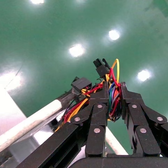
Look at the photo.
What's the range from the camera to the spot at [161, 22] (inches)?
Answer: 119.9
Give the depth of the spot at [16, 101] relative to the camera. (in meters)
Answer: 1.253
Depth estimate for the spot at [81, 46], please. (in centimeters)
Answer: 177.5
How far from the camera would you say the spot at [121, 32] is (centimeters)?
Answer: 223.9
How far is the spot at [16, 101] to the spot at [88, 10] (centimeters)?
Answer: 150.8
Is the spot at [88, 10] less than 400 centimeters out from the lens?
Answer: Yes.
